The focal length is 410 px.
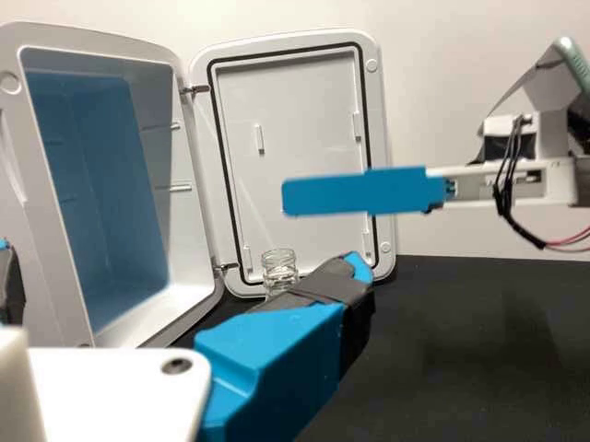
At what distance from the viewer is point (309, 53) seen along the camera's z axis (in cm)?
55.2

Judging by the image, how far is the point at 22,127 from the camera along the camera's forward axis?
1.181ft

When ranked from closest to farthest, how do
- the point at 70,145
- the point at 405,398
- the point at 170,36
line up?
the point at 405,398 < the point at 70,145 < the point at 170,36

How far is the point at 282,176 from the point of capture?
595mm

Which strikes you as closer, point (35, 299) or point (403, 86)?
point (35, 299)

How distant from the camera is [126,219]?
642 millimetres

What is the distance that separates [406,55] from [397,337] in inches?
16.91

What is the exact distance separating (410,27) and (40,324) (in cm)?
61.9

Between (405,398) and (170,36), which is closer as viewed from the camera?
(405,398)

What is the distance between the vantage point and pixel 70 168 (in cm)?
61.4

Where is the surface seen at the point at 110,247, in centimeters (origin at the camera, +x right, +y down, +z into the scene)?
(-29.1, 4.0, 66.2)

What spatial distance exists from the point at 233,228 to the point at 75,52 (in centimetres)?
29.1

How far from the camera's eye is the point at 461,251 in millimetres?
707

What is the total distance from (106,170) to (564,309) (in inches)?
25.39

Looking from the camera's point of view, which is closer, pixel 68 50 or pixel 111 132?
pixel 68 50

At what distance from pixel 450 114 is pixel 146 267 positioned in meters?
0.536

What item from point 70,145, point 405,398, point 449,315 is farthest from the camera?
point 70,145

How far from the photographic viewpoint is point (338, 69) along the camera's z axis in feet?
1.850

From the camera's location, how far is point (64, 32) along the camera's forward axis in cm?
41.2

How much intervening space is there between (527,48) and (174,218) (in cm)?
56.3

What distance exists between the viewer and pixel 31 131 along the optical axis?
1.203 ft

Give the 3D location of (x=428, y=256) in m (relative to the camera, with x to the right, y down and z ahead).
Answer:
(0.238, 0.060, 0.726)

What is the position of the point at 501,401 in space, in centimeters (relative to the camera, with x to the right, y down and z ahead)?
(17.9, 15.5, 36.0)
